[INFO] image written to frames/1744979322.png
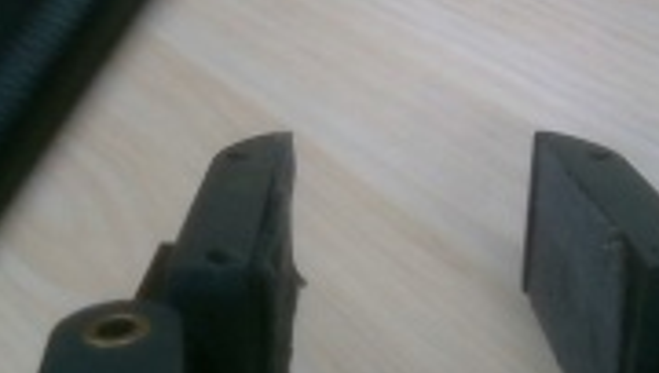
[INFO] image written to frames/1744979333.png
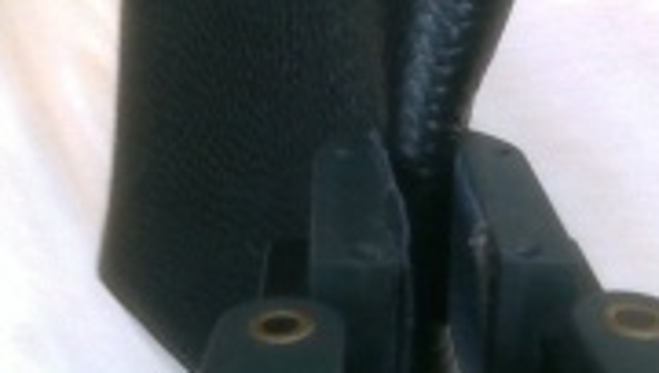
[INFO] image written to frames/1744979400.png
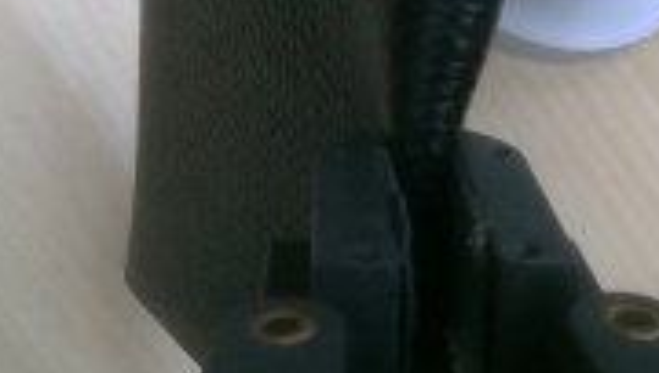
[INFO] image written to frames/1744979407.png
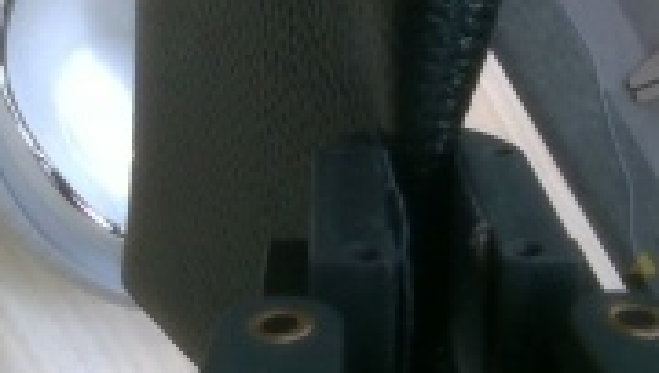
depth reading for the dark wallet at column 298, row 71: 129 mm
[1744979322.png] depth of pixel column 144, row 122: 192 mm
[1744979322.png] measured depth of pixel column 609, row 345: 77 mm
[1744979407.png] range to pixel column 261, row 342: 69 mm
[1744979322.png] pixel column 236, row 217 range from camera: 81 mm
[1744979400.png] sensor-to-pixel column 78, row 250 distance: 237 mm
